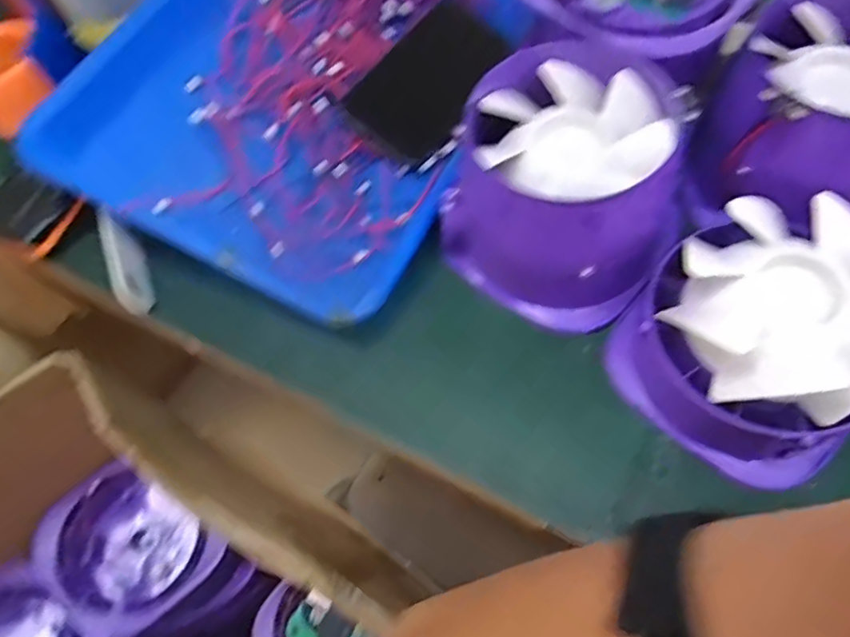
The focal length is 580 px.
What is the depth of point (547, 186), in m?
0.298
